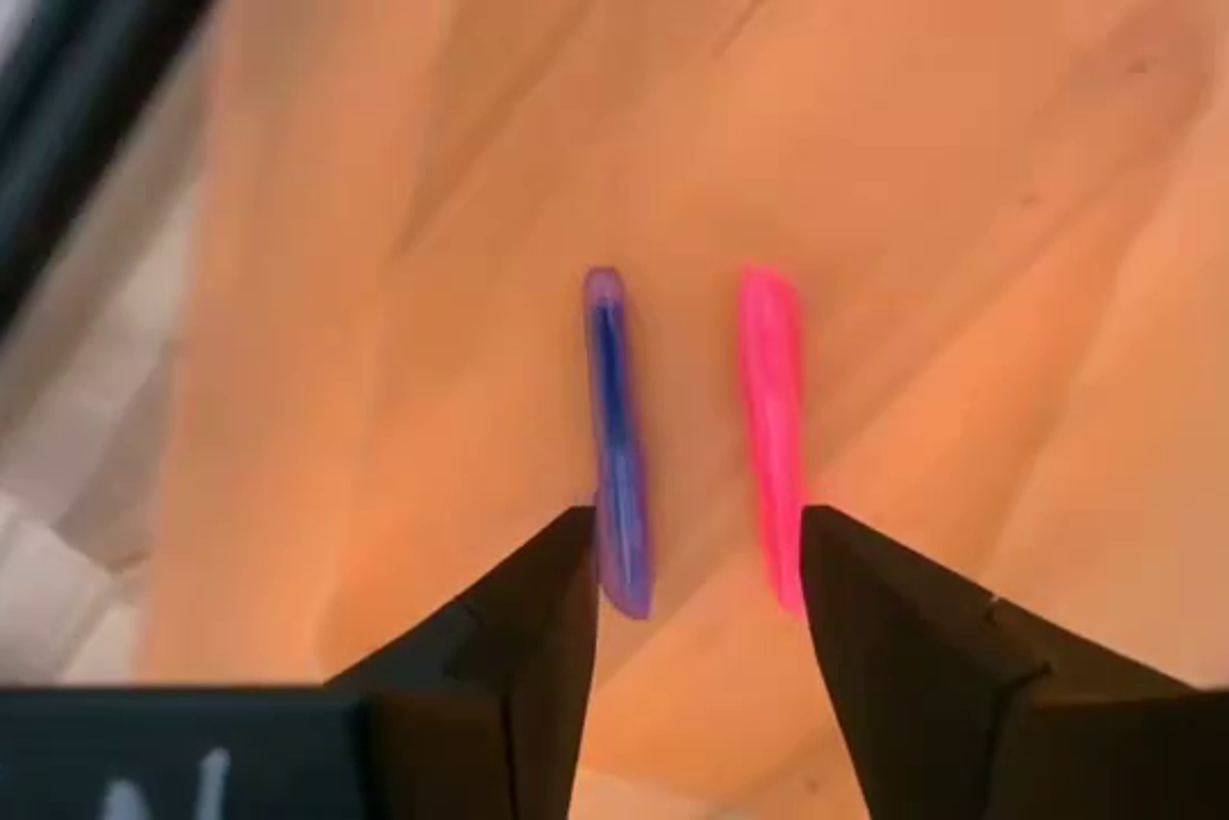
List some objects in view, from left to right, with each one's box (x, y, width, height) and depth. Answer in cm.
1. purple pen: [585, 266, 68, 354]; 18.6 cm
2. pink marker: [737, 266, 69, 349]; 17.0 cm

